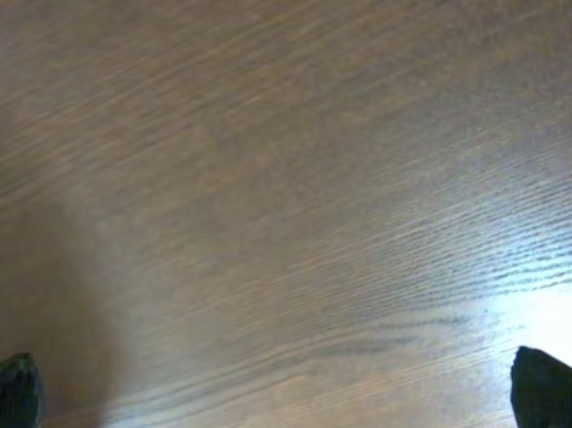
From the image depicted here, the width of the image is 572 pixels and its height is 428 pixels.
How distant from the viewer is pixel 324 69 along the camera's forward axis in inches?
9.53

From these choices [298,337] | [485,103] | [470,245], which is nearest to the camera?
[485,103]

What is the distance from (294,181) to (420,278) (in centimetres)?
9.3

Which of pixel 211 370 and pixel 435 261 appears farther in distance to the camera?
pixel 211 370

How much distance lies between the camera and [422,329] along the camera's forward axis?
284 mm

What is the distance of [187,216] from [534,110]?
195mm

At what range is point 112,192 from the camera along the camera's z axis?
0.878 feet

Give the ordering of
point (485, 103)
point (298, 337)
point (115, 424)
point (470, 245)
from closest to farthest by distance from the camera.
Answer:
point (485, 103)
point (470, 245)
point (298, 337)
point (115, 424)

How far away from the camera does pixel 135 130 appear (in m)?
0.257

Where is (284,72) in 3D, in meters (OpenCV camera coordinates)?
(-0.001, -0.074, 0.243)

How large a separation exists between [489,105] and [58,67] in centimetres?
23.2

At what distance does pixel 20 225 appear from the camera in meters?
0.277

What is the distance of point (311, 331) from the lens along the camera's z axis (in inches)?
11.32

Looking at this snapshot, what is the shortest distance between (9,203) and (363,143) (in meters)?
0.213

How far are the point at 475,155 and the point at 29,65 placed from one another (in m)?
0.248

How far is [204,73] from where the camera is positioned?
24.5 centimetres

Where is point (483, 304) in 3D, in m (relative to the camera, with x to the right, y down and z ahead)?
(0.115, 0.053, 0.277)

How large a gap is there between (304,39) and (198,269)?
0.144m

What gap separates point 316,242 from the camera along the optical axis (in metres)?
0.271

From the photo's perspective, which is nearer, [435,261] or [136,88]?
[136,88]

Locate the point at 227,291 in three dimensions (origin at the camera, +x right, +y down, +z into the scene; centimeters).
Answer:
(-3.6, 4.7, 28.3)

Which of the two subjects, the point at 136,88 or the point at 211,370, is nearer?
the point at 136,88

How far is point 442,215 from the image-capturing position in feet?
0.861
